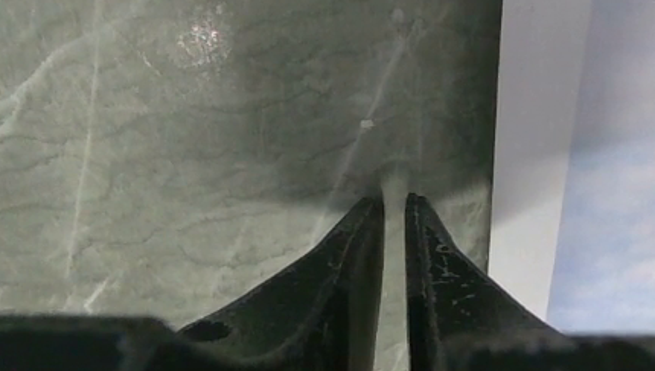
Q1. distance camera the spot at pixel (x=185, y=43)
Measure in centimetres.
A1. Approx. 12.5 centimetres.

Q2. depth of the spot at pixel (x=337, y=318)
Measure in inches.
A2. Approx. 3.3 inches.

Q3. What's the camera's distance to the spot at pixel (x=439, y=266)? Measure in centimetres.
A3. Approx. 9.8 centimetres.

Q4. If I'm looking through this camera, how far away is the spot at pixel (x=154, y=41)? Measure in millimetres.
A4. Approx. 125 millimetres.

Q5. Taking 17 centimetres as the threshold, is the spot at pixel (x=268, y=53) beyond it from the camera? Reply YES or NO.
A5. NO.

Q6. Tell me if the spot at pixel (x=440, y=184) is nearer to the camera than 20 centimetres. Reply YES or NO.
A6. YES.

